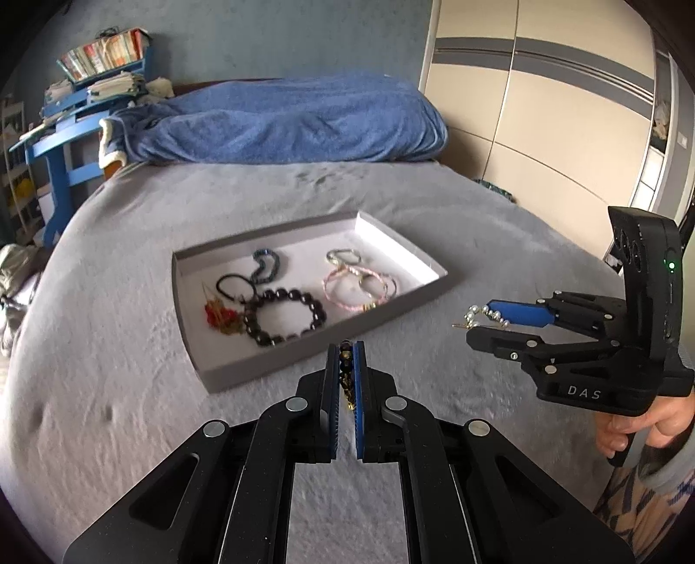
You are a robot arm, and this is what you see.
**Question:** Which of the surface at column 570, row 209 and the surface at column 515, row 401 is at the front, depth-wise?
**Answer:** the surface at column 515, row 401

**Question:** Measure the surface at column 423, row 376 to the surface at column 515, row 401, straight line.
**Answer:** 10.5 centimetres

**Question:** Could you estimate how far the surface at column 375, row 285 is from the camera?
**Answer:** 33.2 centimetres

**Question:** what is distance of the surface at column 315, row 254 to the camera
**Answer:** 37.1 centimetres

